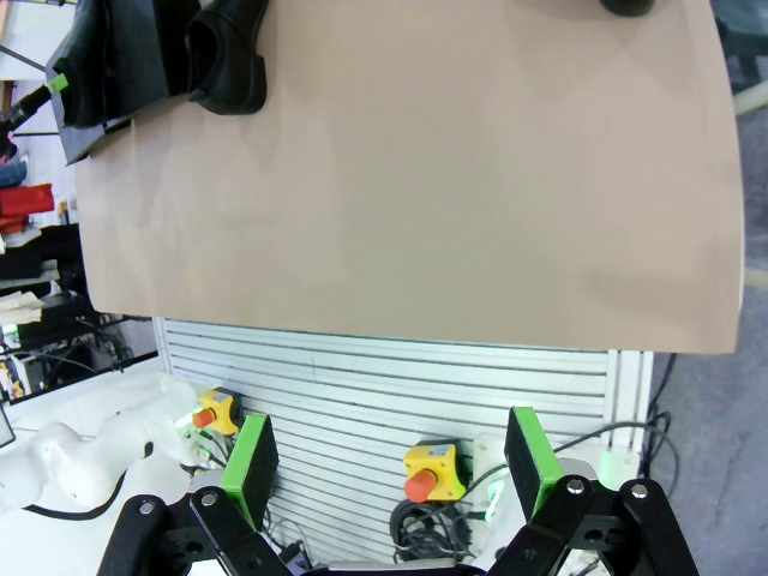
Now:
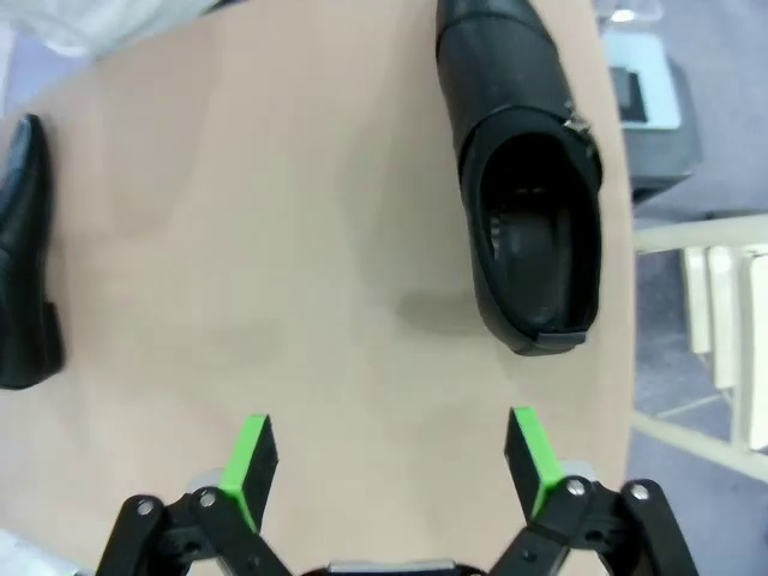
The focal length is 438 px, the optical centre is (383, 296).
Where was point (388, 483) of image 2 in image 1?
[536, 144]
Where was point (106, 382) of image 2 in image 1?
[304, 104]
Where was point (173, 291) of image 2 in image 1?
[370, 20]
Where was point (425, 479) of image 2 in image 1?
[567, 139]
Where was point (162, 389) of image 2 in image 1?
[354, 94]
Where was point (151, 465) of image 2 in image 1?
[332, 167]
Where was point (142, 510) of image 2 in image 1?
on the gripper
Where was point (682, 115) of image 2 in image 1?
out of view
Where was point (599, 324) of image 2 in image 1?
[686, 18]
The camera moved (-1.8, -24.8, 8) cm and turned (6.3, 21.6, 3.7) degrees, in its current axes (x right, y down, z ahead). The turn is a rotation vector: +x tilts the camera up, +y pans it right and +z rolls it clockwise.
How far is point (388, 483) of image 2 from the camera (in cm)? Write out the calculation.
In image 1: (536, 144)
Lens distortion: too large to triangulate
Depth ≈ 32.5 cm
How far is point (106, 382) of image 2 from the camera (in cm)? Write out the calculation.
In image 1: (304, 104)
Lens distortion: too large to triangulate
Depth ≈ 35.3 cm
